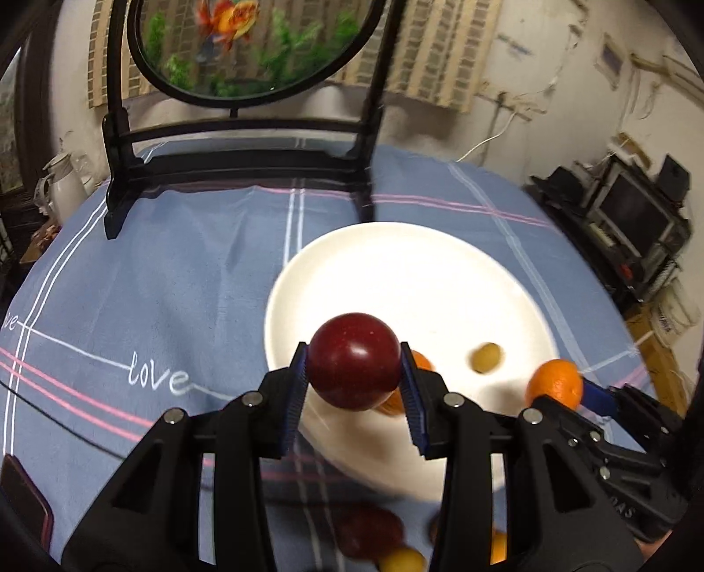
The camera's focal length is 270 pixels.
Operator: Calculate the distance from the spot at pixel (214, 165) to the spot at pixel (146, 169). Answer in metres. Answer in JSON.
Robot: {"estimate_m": 0.105}
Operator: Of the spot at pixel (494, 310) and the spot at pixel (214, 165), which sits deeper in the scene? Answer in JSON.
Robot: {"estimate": "spot at pixel (214, 165)"}
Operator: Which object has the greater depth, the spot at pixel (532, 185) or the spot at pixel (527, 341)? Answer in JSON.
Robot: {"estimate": "spot at pixel (532, 185)"}
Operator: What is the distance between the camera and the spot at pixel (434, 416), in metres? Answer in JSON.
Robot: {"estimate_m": 0.072}
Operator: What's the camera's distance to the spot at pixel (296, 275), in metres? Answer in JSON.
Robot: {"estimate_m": 0.210}
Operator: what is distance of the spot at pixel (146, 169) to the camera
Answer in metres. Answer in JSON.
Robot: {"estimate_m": 0.264}
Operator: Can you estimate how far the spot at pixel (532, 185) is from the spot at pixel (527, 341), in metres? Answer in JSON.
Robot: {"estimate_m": 1.252}
